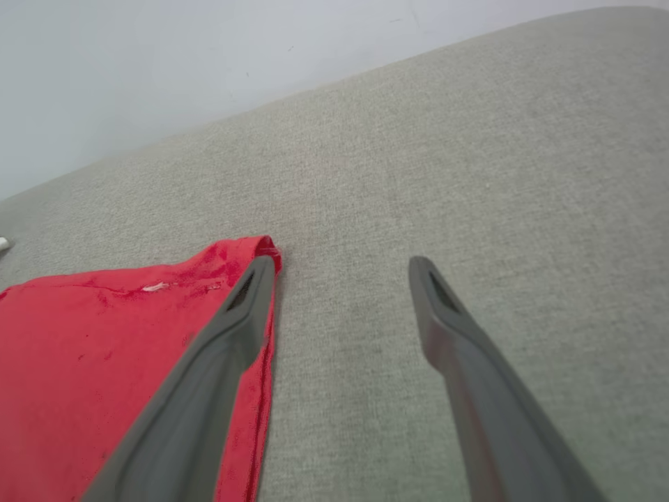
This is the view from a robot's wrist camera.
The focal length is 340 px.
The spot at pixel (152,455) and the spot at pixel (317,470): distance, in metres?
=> 0.091m
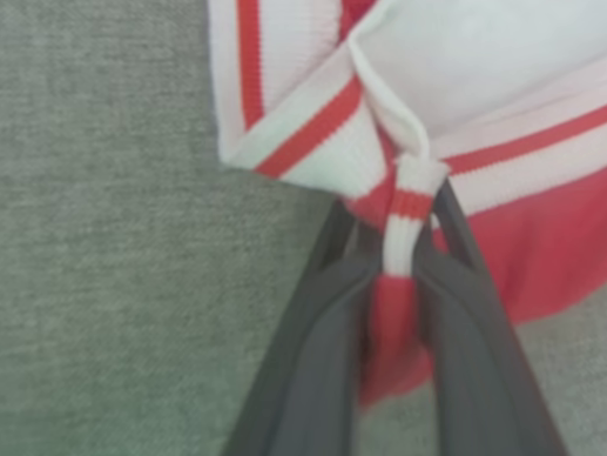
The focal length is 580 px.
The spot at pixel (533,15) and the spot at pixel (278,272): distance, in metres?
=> 0.067m
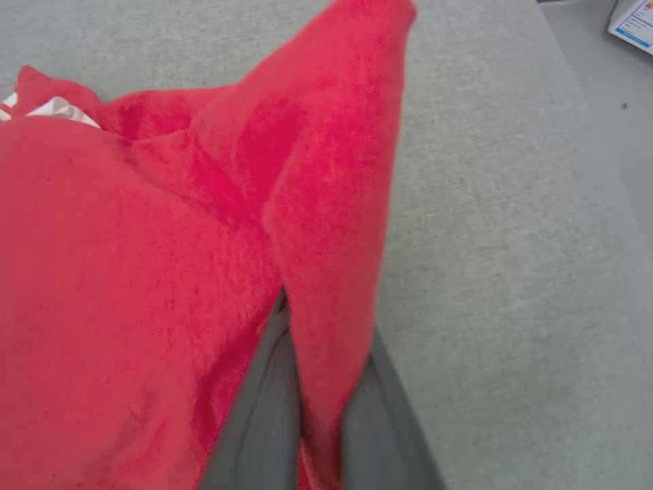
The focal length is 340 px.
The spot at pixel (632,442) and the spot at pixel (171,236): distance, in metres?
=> 0.235m
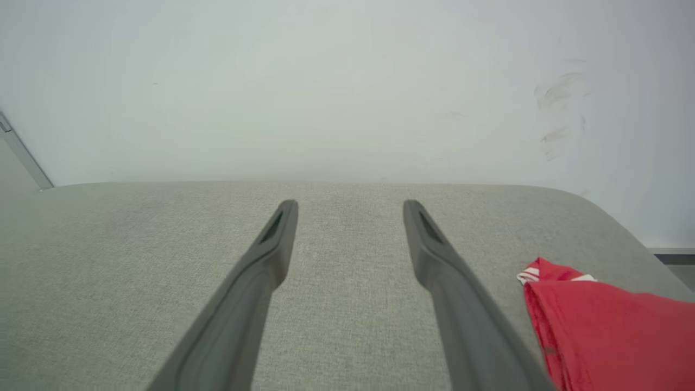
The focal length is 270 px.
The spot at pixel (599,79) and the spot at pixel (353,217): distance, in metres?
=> 0.541m
